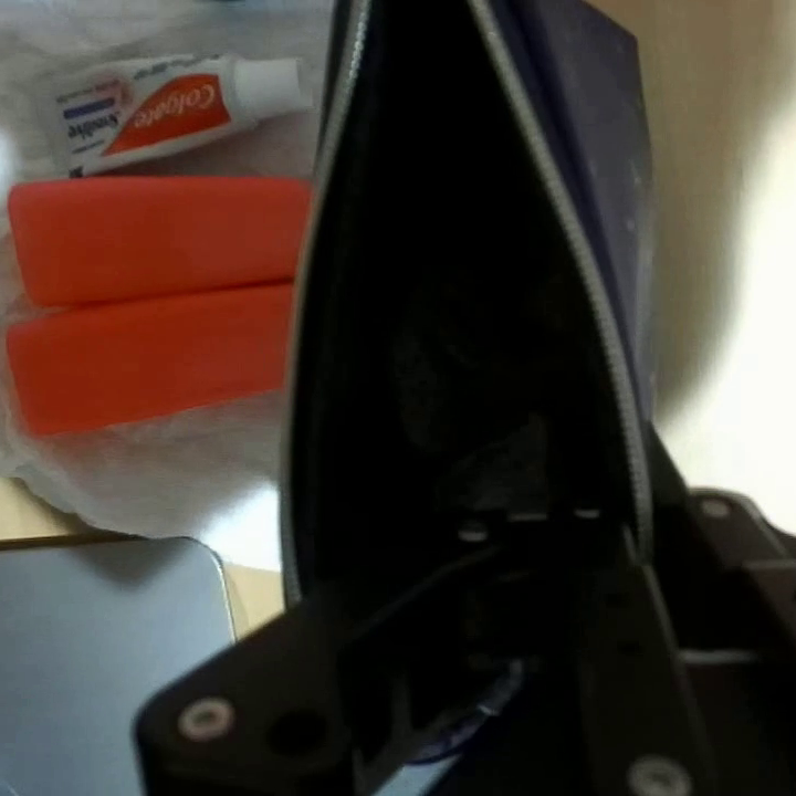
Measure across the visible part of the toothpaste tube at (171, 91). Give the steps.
True size ≈ 3.1 cm
Edge pixels: (163, 58), (186, 149)
Apparent size = √((186 − 163)² + (149 − 58)²) = 94 px
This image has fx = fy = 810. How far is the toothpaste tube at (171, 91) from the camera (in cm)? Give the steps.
Distance = focal length × true size / apparent size = 810 × 3.1 / 94 = 26.7 cm
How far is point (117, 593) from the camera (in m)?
0.310
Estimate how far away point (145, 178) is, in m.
0.265
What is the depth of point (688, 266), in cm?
27.6
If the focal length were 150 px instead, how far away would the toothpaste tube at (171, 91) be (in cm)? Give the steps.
Distance = focal length × true size / apparent size = 150 × 3.1 / 94 = 4.9 cm
